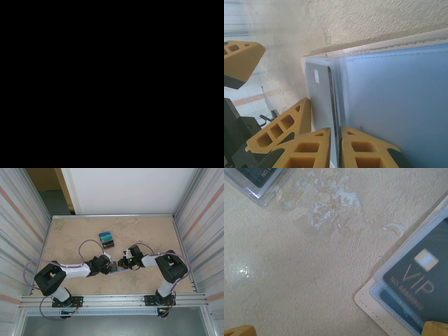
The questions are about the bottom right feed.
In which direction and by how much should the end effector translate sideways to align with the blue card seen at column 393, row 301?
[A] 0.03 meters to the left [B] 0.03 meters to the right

B

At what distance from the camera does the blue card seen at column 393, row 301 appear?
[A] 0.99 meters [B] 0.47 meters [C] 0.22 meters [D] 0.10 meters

D

